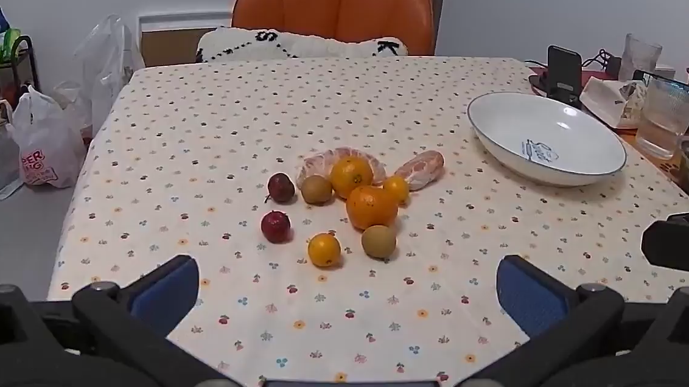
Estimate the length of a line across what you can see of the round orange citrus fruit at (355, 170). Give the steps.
Actual span ≈ 3.9 cm
Edges: (332, 185), (369, 163)
Span in pixels = √((369 - 332)² + (185 - 163)²) = 43 px
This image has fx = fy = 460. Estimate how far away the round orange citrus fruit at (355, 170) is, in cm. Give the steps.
Distance from the camera = focal length · actual span / span in pixels = 460 · 3.9 / 43 = 41.7 cm
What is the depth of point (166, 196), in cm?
39.9
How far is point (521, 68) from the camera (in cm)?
83.1
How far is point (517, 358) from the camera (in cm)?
6.7
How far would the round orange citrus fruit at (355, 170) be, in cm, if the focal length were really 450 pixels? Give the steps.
Distance from the camera = focal length · actual span / span in pixels = 450 · 3.9 / 43 = 40.8 cm
